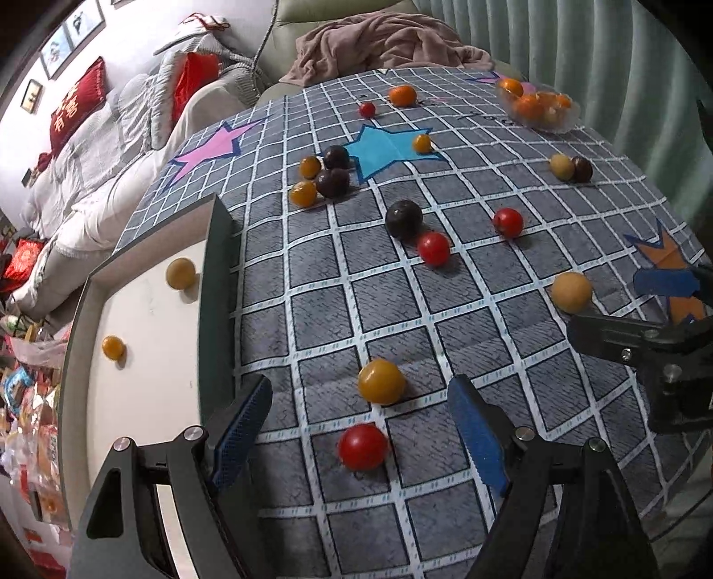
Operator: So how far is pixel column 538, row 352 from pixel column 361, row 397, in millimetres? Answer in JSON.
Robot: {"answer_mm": 99}
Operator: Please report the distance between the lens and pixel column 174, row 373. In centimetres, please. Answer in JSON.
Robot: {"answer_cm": 15.4}
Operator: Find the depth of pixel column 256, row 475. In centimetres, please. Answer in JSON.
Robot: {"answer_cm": 11.9}
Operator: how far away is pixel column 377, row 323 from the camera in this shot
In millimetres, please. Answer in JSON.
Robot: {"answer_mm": 152}
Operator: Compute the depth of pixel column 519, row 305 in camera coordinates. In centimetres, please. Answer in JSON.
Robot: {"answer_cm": 14.2}
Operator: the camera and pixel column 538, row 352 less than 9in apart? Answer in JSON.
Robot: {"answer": true}
